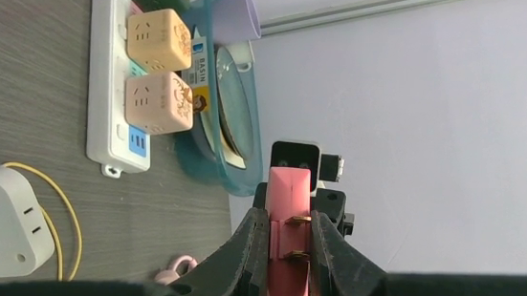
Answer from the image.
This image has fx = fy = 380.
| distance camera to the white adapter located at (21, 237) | 212 mm |
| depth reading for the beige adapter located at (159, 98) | 412 mm |
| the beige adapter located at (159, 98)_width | 73 mm |
